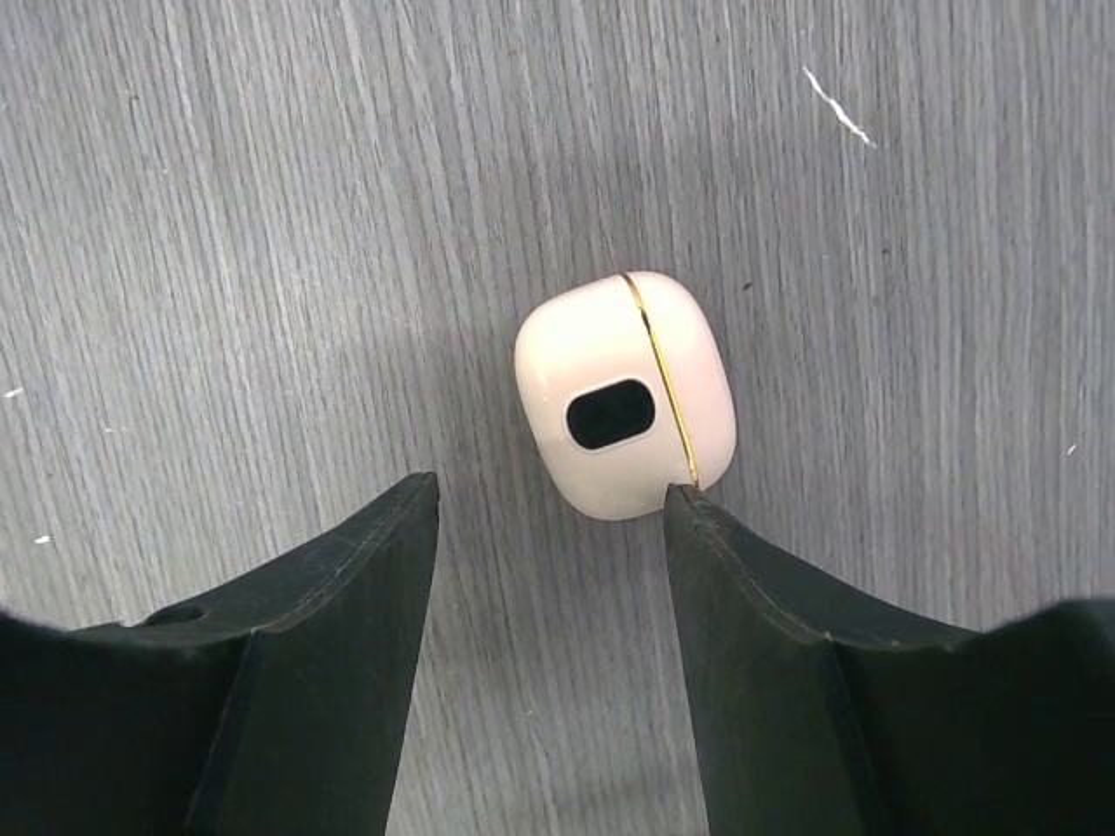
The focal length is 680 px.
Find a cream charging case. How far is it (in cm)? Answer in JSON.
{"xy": [621, 378], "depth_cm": 14.3}
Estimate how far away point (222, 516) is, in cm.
16.1
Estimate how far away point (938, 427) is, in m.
0.179
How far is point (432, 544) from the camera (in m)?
0.146
